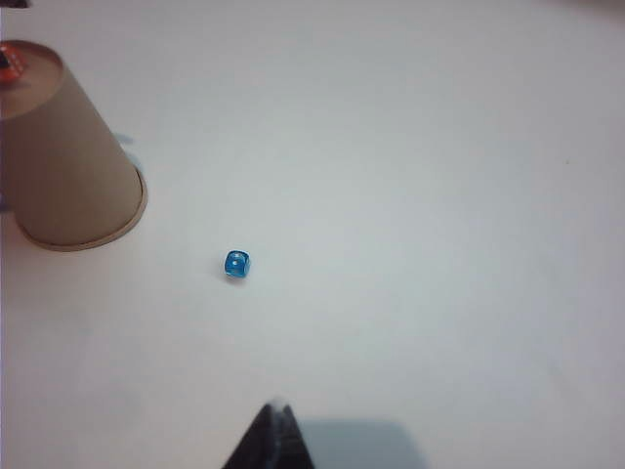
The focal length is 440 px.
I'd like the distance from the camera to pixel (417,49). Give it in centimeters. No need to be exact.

37

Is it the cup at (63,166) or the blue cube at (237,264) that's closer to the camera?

cup

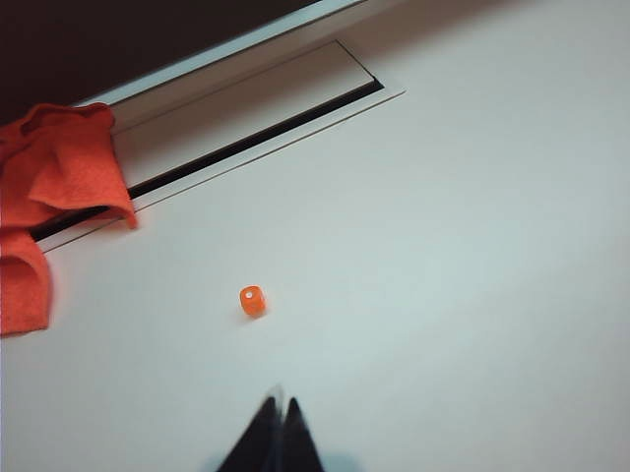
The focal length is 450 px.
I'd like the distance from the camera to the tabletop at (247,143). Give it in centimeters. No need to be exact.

35

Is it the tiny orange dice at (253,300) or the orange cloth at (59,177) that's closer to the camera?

tiny orange dice

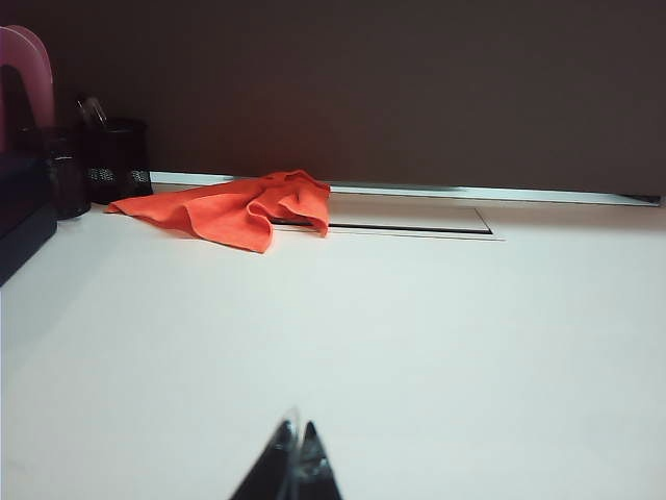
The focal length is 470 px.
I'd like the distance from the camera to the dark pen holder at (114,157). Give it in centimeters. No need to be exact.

62

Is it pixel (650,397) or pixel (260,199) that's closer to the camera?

pixel (650,397)

